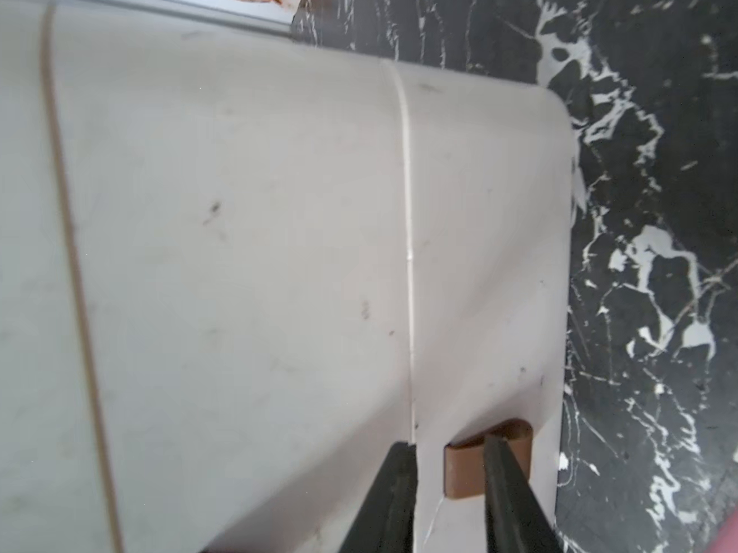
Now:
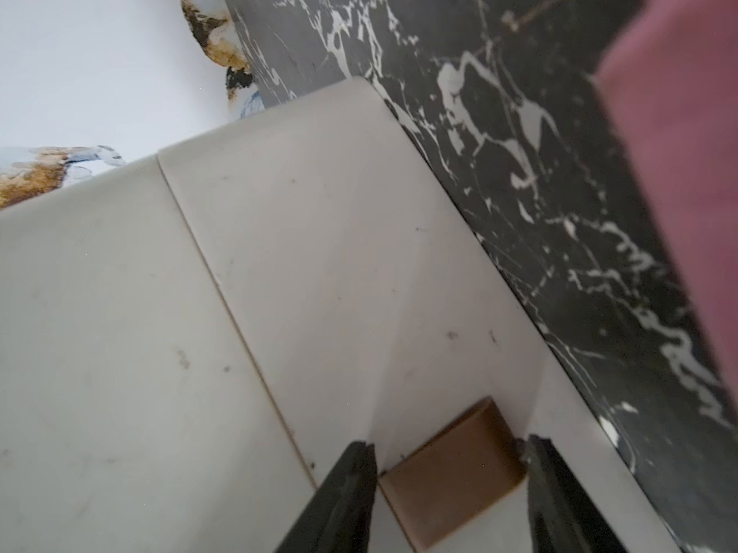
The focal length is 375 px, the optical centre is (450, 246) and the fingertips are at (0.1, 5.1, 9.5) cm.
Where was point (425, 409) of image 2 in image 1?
[486, 411]
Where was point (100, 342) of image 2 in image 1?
[305, 264]
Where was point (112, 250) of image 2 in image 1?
[338, 178]
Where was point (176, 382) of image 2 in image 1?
[354, 327]
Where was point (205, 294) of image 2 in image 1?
[398, 263]
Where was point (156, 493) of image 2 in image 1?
[312, 406]
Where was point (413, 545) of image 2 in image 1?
[446, 492]
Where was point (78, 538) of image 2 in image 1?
[250, 420]
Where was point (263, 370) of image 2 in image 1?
[412, 344]
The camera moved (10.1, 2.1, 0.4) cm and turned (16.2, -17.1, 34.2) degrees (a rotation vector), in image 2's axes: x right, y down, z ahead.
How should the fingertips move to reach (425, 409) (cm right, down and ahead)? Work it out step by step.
Same point in image 1: (486, 411)
Lens distortion: small
With the camera's turn undone = (486, 411) rotated by (-16.2, 17.1, -34.2) degrees = (776, 479)
Shift in x = 776 − 425 = 351 px
Pixels from centre = 776 − 450 = 326 px
Depth = (focal length × move right − pixels from centre × move ahead) ÷ shift = (375 × 10.1 − 326 × 0.4) ÷ 351 = (3787.5 − 130.4) ÷ 351 = 3657.1 ÷ 351 = 10.4 cm
Right of the camera ≈ -0.7 cm
Down from the camera ≈ 4.2 cm
From the fingertips = (right, down, depth) − fingertips = (-0.7, 4.2, 10.4) − (0.1, 5.1, 9.5) = (-0.8, -0.9, 0.9) cm
Between the fingers? maybe
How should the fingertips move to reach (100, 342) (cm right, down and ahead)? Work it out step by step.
Same point in image 1: (305, 264)
Lens distortion: small
With the camera's turn undone = (305, 264) rotated by (-16.2, 17.1, -34.2) degrees = (478, 414)
Shift in x = 478 − 100 = 378 px
Pixels from centre = 478 − 450 = 28 px
Depth = (focal length × move right − pixels from centre × move ahead) ÷ shift = (375 × 10.1 − 28 × 0.4) ÷ 378 = (3787.5 − 11.2) ÷ 378 = 3776.3 ÷ 378 = 10.0 cm
Right of the camera ≈ -9.4 cm
Down from the camera ≈ 2.4 cm
From the fingertips = (right, down, depth) − fingertips = (-9.4, 2.4, 10.0) − (0.1, 5.1, 9.5) = (-9.5, -2.7, 0.5) cm
Between the fingers? no
